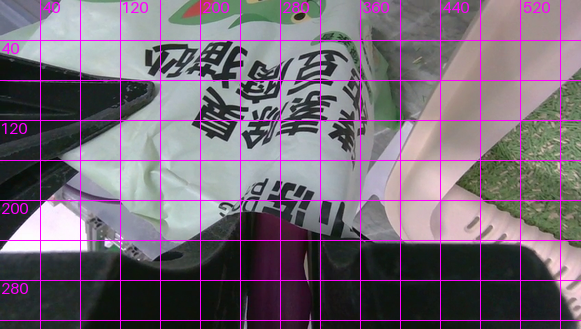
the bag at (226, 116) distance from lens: 0.140 metres
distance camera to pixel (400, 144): 0.309 metres
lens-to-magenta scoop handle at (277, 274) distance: 0.103 metres
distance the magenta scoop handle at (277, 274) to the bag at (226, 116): 0.075 metres
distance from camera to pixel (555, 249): 0.223 metres
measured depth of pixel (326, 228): 0.096 metres
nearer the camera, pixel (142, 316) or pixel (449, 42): Pixel (142, 316)
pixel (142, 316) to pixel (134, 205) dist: 0.095 metres
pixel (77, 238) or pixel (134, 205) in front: Pixel (134, 205)
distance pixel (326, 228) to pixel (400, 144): 0.238 metres
